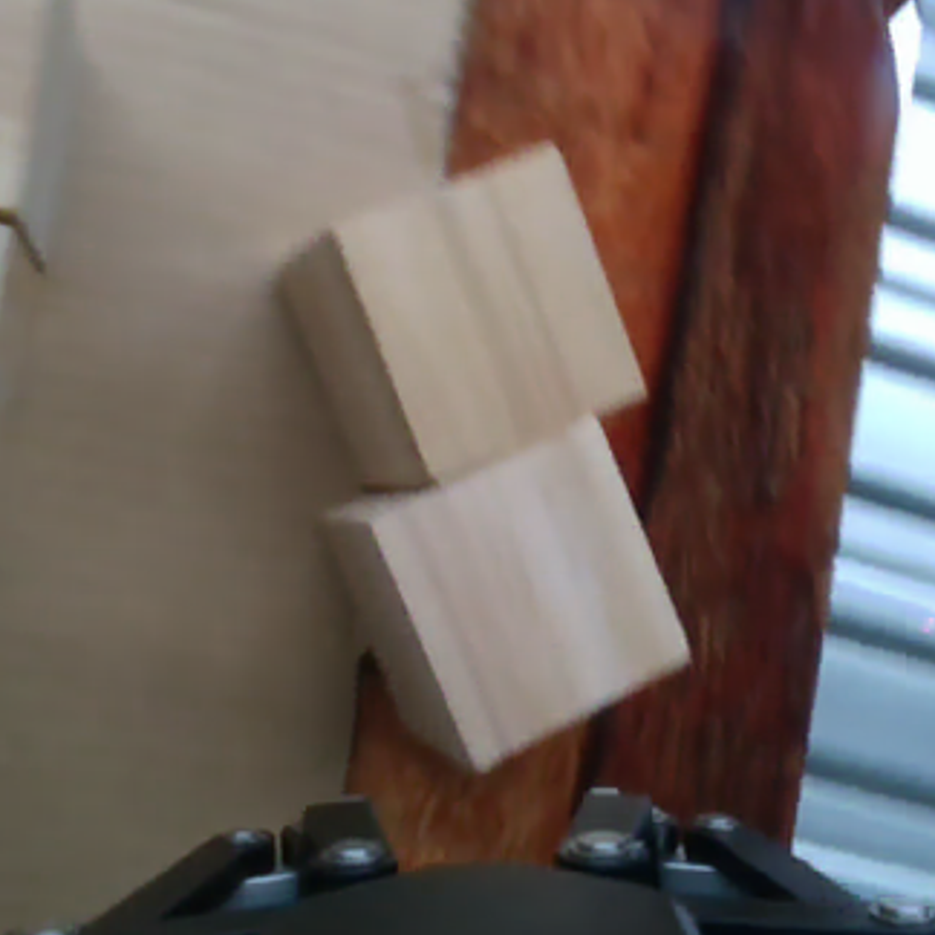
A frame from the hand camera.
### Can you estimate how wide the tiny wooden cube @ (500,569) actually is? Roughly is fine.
around 7 cm

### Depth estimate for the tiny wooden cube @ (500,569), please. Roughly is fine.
around 29 cm

